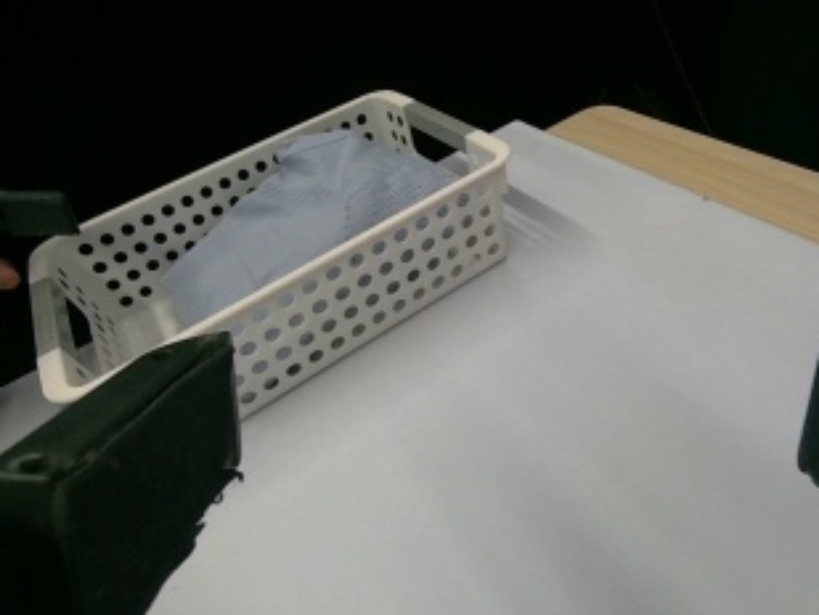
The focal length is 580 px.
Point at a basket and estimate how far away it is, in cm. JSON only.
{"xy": [356, 290], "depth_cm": 31.8}
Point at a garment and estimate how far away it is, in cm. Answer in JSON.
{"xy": [345, 181], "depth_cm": 35.6}
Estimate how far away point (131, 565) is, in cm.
5.9
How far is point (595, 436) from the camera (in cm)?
27.3
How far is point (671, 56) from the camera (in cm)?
130.4
